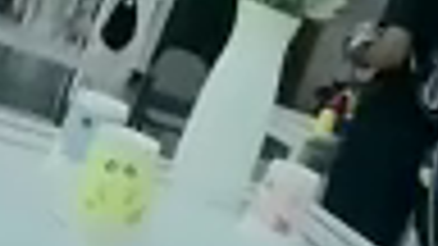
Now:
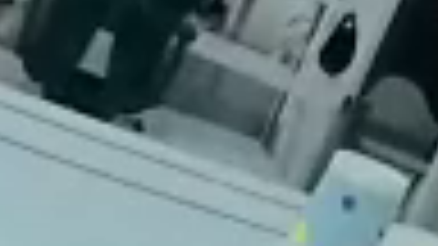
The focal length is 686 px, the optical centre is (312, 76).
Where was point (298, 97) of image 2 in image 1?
[86, 74]
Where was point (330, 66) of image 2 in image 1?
[114, 42]
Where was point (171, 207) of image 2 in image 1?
out of view
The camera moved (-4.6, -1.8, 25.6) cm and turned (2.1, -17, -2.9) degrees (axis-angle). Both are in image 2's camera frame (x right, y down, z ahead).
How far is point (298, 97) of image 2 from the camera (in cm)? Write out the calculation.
In image 1: (86, 74)
Lens distortion: too large to triangulate
Estimated depth ≈ 338.9 cm
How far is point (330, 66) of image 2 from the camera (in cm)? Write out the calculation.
In image 1: (114, 42)
Lens distortion: small
With the camera's turn undone = (114, 42) rotated by (-2.1, 17, 2.9) degrees = (324, 64)
Parallax in x = 324 − 330 = -6 px, too small to triangulate
Estimated depth ≈ 294.3 cm
